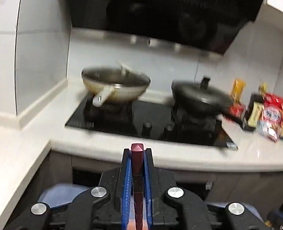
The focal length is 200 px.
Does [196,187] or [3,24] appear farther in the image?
[196,187]

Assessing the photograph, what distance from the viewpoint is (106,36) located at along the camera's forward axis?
3.319 feet

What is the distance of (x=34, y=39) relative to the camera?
2.085 ft

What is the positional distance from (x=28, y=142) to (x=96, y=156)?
9.75 inches

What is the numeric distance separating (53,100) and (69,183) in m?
0.43

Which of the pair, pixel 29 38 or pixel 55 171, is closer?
pixel 29 38

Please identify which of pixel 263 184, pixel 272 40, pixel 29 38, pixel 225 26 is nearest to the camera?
pixel 29 38

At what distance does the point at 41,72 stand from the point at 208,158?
0.79 m

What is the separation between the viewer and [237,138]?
916mm

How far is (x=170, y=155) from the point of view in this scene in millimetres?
700

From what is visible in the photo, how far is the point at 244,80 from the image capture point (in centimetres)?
118.6

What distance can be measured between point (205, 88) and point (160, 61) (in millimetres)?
373

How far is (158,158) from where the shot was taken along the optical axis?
68.1cm

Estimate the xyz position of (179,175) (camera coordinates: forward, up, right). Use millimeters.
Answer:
(733, -239, 148)

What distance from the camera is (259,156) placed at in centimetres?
77.9

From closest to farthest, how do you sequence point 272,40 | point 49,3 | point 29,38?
1. point 29,38
2. point 49,3
3. point 272,40

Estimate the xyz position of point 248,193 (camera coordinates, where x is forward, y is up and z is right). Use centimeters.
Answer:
(82.1, -40.0, 53.3)

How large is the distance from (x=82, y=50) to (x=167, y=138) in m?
0.72

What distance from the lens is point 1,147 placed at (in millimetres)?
524

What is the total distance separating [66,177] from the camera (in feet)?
2.42

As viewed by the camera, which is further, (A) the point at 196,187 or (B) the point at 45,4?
(A) the point at 196,187

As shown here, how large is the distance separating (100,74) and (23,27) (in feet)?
1.29

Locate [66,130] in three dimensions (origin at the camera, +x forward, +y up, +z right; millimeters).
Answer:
(716, -63, -288)
